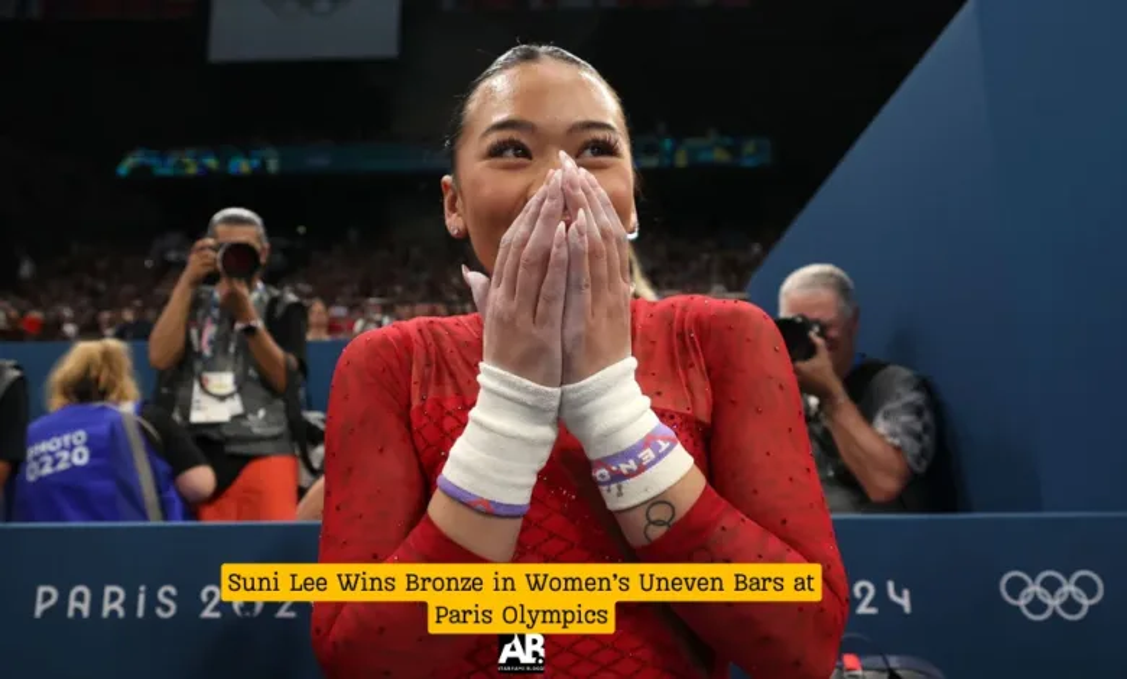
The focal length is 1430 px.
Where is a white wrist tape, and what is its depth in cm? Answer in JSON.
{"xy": [502, 444], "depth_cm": 100.4}
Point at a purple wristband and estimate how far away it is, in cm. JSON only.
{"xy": [480, 502], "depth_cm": 100.1}
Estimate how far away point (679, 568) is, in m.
1.01
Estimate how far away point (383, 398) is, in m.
1.11
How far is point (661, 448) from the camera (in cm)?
100.9
